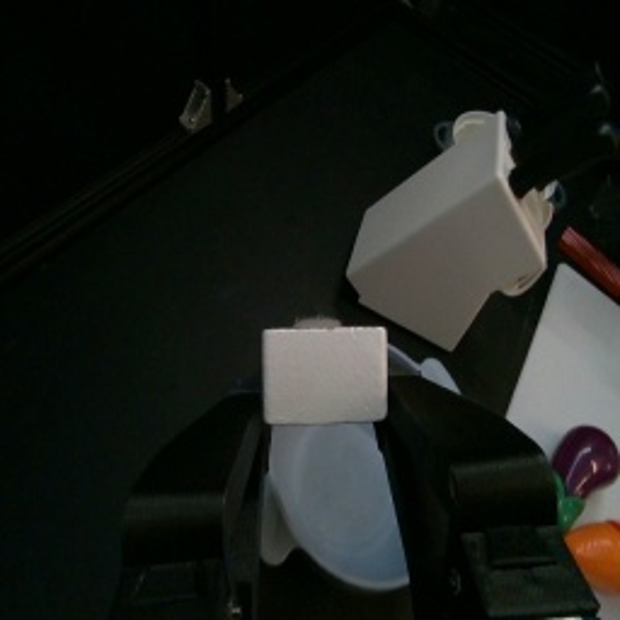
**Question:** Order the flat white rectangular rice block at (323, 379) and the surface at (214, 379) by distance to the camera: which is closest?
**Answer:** the flat white rectangular rice block at (323, 379)

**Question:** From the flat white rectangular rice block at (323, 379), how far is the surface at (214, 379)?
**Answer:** 23.4 cm

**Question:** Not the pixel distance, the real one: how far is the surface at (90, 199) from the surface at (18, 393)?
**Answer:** 15.3 cm

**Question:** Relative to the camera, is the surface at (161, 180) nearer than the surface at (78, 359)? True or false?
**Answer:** false

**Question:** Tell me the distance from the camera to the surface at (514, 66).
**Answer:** 66.4 cm

